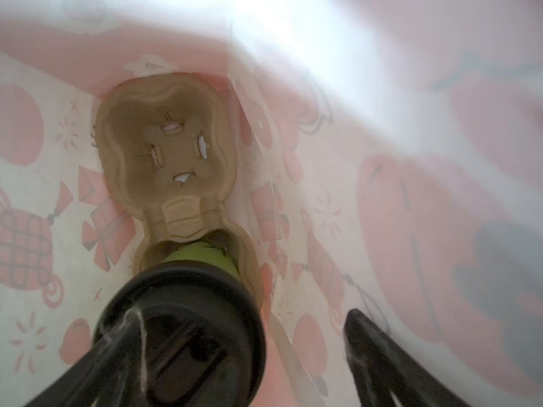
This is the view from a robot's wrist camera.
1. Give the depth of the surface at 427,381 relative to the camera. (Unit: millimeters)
~66 mm
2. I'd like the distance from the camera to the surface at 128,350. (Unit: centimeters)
~8.0 cm
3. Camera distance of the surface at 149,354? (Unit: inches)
~3.7 in
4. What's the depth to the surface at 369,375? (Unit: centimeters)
~8.8 cm
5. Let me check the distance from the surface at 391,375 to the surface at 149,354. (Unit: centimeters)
~9.0 cm
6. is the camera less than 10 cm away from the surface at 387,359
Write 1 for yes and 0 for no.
1
